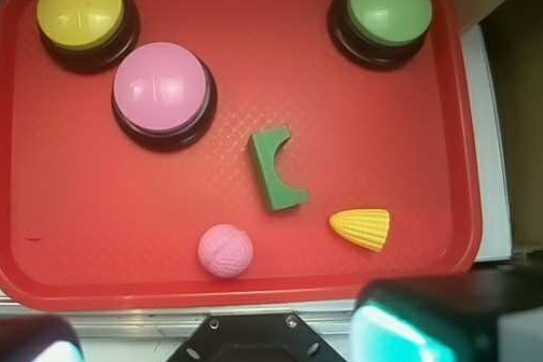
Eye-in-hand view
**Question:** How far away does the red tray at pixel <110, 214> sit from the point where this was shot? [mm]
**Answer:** 290

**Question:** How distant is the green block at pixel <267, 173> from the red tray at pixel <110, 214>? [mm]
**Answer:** 131

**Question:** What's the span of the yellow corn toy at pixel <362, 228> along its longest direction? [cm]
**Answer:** 4.0

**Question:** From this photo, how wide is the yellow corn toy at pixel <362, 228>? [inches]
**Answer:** 1.1

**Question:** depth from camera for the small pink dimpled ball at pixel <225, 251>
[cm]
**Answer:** 25.7

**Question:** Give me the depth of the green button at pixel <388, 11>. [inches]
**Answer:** 11.0

